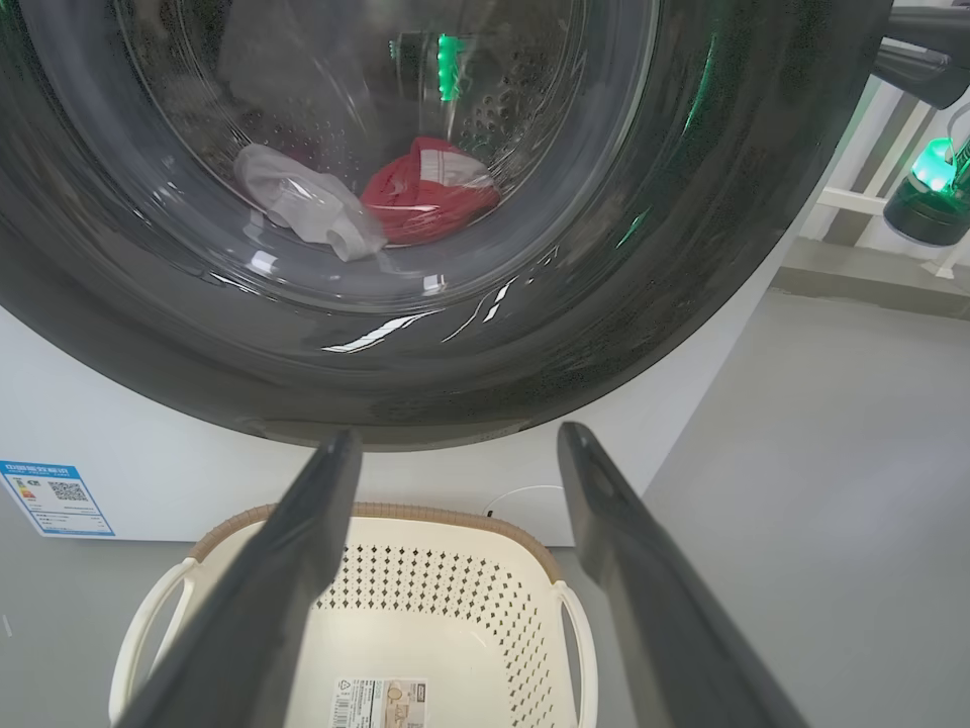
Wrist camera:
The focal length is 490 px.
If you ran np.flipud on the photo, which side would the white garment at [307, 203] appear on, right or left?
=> Left.
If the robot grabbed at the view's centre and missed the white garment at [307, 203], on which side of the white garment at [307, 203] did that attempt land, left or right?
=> Right.
